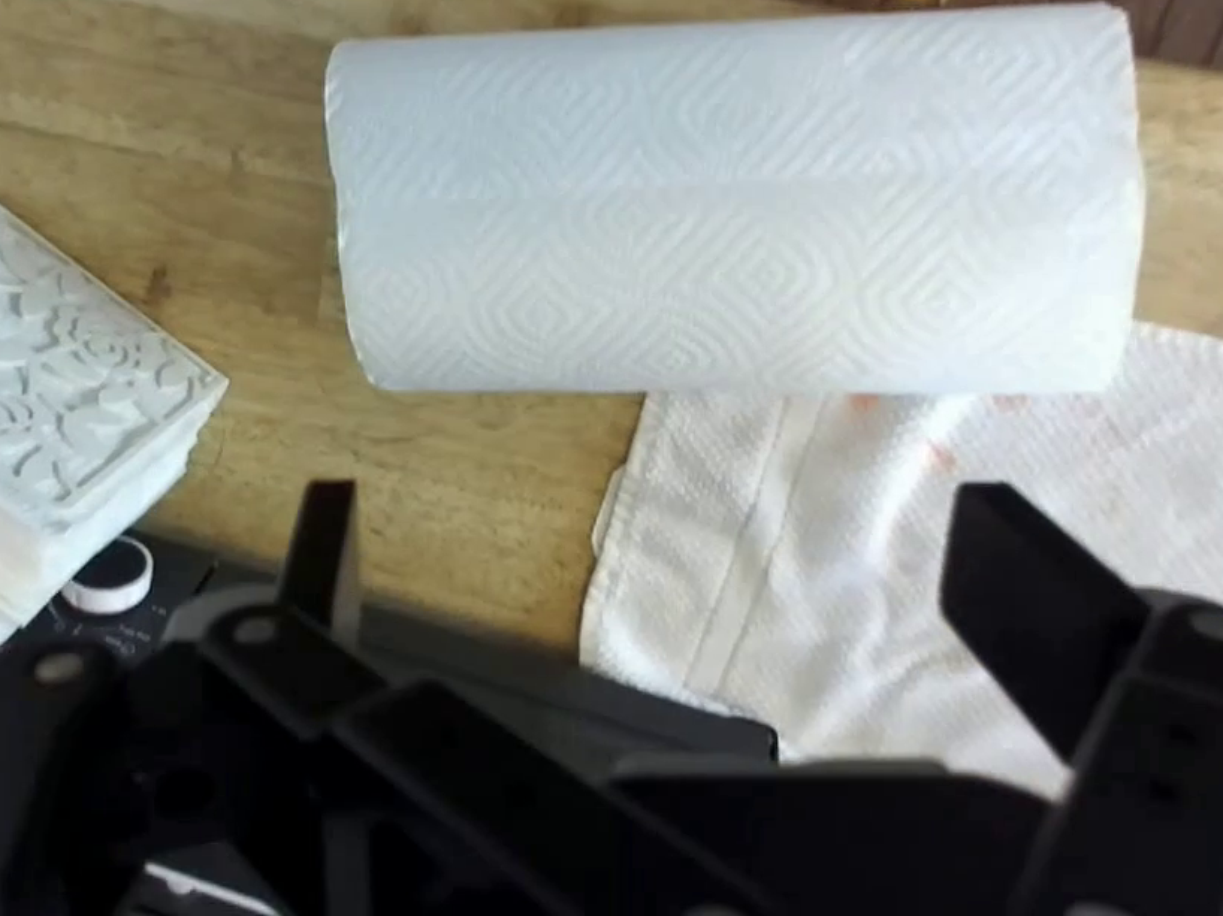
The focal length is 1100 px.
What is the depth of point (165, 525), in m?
0.59
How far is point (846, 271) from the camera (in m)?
0.39
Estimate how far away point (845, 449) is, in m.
0.47
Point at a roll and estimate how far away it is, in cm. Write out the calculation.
Location: (782, 203)
Edge pixels: (338, 233), (1143, 194)
Size in the image = √((1143 - 338)² + (233 - 194)²) = 806 px
True size ≈ 28.4 cm
Distance from the camera = focal length × true size / size in the image = 1100 × 28.4 / 806 = 38.8 cm
